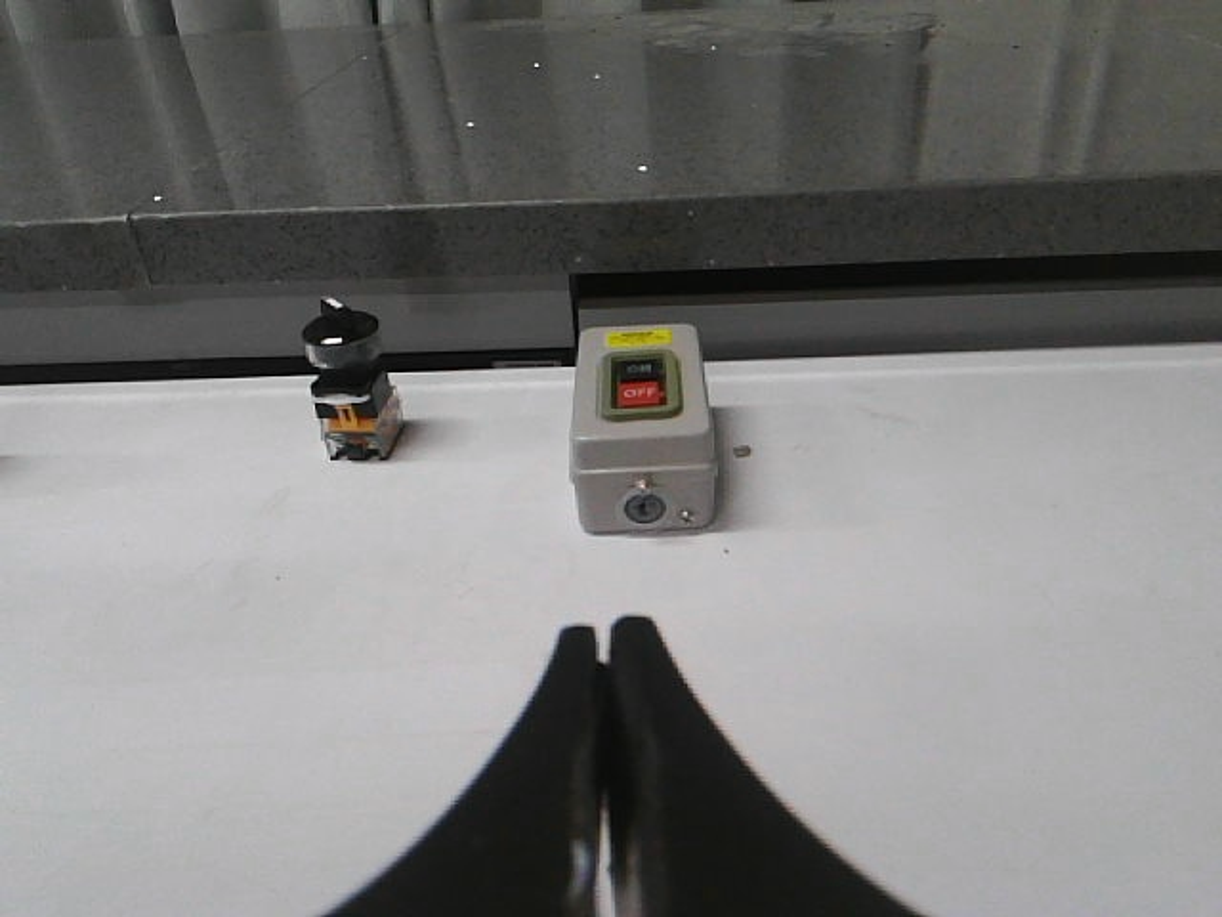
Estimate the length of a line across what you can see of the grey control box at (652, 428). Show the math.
Real size ≈ 5.6 cm
Opposite edges: (571, 428), (713, 428)
Size in the image = 713 − 571 = 142 px
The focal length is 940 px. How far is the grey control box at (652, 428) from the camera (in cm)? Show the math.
Distance from the camera = focal length × real size / size in the image = 940 × 5.6 / 142 = 37.1 cm
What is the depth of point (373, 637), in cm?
35.1
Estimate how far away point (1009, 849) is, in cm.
26.3
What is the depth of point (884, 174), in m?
0.47
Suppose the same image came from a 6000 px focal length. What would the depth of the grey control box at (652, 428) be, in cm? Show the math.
Distance from the camera = focal length × real size / size in the image = 6000 × 5.6 / 142 = 236.6 cm
